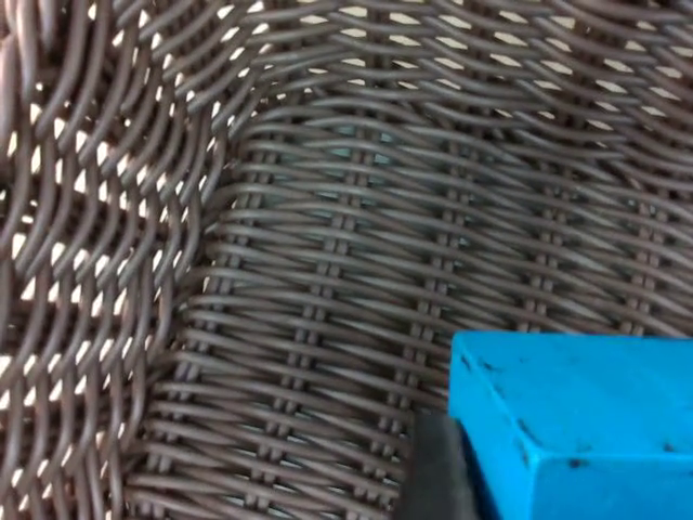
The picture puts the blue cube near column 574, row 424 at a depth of 3 inches.
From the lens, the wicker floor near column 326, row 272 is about 6 inches away.
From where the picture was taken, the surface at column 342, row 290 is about 6 inches away.
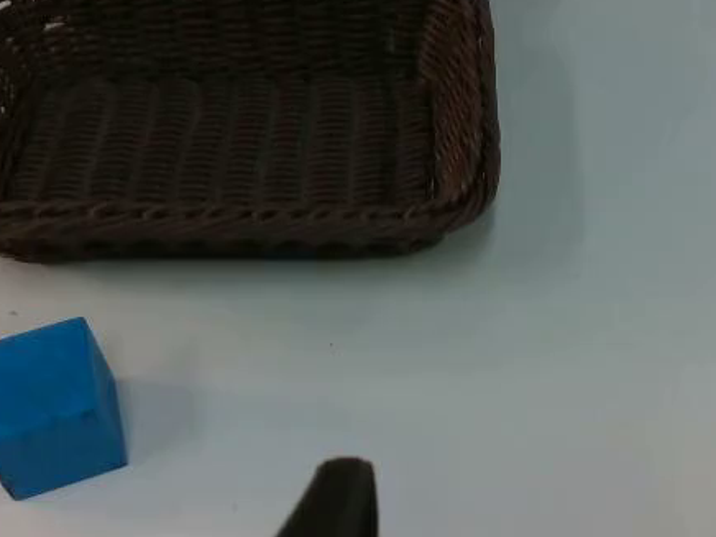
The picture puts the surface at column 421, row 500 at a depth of 17 inches.
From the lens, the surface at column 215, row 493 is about 17 inches away.
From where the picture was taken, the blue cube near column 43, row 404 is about 16 inches away.
